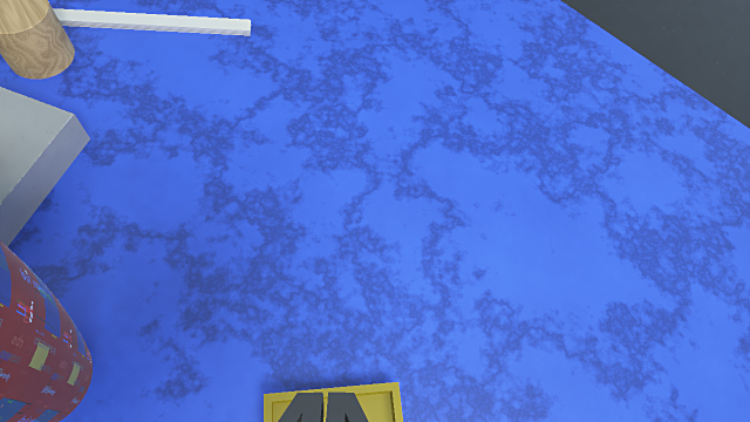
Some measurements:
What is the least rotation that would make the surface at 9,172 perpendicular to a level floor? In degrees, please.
90
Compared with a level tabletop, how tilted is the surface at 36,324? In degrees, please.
87
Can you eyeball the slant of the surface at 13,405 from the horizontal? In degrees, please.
85
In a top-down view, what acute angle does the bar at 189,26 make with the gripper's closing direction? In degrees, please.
2
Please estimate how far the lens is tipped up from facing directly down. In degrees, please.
28
